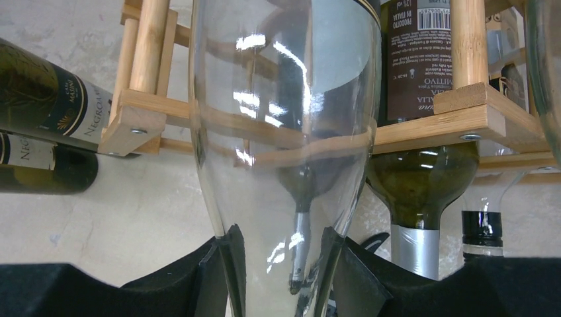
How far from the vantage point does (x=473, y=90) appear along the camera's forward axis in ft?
0.363

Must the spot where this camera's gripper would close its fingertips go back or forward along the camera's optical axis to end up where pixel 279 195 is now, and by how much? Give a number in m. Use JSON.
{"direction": "back", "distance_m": 0.038}

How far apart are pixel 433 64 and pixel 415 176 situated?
66 millimetres

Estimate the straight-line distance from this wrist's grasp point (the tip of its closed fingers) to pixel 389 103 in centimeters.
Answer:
10.0

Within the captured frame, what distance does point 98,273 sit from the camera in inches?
14.90

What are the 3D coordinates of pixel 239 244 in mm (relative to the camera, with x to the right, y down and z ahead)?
(-18, 32, 112)

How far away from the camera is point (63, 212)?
1.310 feet

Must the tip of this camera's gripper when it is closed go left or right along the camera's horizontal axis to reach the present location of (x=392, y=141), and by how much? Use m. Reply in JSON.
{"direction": "right", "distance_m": 0.052}

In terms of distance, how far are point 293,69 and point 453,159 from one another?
0.118 meters

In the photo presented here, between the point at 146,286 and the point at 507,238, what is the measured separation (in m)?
0.375

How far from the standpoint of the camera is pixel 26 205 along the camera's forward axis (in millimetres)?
410

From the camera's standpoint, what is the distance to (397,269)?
0.082 meters

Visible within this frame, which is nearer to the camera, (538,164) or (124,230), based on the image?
(538,164)

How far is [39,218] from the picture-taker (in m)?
0.404

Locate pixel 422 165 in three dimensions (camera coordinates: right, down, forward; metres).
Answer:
(0.081, 0.002, 0.170)

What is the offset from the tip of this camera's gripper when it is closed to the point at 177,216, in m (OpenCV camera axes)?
(-0.139, 0.035, 0.228)

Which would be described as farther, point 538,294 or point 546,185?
point 546,185

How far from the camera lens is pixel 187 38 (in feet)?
0.824

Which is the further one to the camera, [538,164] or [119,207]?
[119,207]

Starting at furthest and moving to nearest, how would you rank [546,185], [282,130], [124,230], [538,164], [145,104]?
[124,230]
[546,185]
[538,164]
[145,104]
[282,130]

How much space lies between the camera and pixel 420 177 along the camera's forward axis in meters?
0.172

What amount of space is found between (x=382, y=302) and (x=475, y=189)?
0.232 m

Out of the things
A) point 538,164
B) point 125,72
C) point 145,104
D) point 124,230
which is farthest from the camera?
point 124,230

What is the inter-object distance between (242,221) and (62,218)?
1.370 ft

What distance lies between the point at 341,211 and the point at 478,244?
0.195m

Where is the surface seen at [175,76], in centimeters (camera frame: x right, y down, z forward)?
(-15.6, -12.2, 40.5)

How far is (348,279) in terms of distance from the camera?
9.3 centimetres
